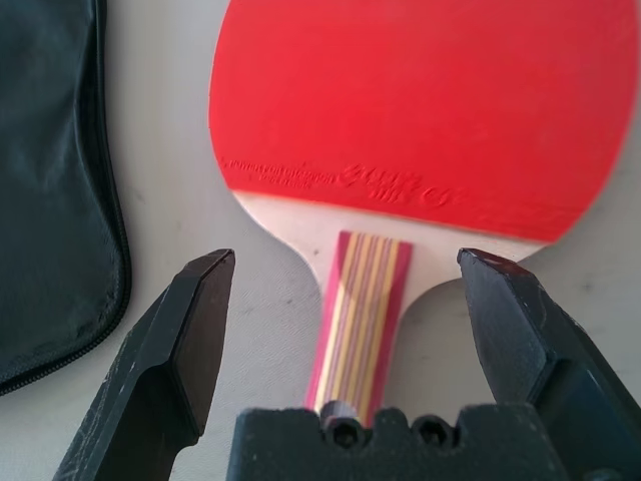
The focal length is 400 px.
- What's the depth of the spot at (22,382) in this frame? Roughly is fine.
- 0.17 m
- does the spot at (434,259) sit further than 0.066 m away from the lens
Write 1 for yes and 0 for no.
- 1
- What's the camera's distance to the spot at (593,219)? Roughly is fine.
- 0.14 m
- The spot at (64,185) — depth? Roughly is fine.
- 0.18 m
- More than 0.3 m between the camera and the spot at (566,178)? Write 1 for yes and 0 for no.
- 0
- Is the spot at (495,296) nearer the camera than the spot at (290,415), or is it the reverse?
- the spot at (290,415)
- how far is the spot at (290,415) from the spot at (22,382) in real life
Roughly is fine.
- 0.17 m
